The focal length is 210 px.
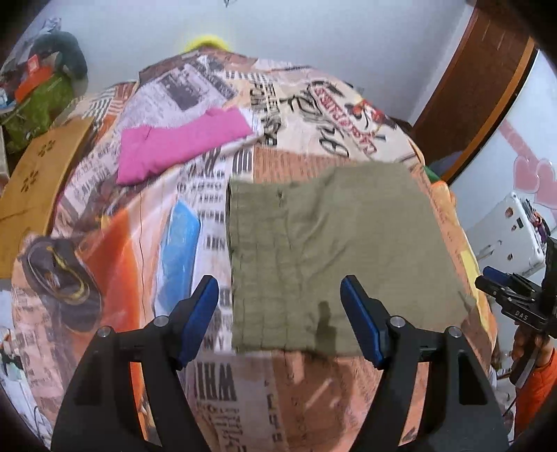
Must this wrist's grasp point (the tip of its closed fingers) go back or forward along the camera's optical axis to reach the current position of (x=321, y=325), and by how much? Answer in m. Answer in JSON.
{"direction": "forward", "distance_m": 0.024}

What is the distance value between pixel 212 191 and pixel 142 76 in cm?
58.7

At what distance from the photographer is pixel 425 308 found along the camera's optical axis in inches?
7.43

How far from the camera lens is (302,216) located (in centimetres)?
22.9

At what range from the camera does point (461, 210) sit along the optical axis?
1.06 m

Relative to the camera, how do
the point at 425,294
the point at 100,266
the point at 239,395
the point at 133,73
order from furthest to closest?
the point at 133,73
the point at 425,294
the point at 100,266
the point at 239,395

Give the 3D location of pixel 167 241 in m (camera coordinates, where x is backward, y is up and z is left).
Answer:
(-0.213, -0.020, 0.123)

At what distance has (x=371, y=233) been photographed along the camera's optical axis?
0.800ft

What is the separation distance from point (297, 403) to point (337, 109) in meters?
0.59

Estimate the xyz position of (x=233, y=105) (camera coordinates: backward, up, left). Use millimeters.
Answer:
(-464, 294, 113)

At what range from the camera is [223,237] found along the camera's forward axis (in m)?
0.22

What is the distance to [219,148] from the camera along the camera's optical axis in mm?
298

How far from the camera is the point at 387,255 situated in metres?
0.23

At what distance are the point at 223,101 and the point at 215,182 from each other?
0.31 metres

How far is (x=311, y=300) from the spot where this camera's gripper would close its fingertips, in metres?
0.06

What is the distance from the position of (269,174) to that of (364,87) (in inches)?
71.24

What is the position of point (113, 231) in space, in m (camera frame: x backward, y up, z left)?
(-0.196, -0.008, 0.196)

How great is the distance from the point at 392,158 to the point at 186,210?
0.45 meters

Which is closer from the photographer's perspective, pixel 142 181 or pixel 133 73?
pixel 142 181

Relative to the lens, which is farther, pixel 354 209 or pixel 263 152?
pixel 263 152

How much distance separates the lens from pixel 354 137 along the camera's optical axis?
452 millimetres

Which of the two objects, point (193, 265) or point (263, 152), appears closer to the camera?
point (193, 265)

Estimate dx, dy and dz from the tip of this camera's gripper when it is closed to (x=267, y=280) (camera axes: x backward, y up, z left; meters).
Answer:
(-0.033, -0.009, 0.009)

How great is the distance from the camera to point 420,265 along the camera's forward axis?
9.36 inches

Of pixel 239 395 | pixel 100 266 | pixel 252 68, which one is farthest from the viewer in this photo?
pixel 252 68

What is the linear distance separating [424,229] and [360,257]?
176mm

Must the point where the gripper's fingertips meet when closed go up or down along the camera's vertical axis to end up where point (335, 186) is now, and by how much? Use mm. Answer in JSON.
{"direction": "up", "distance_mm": 87}
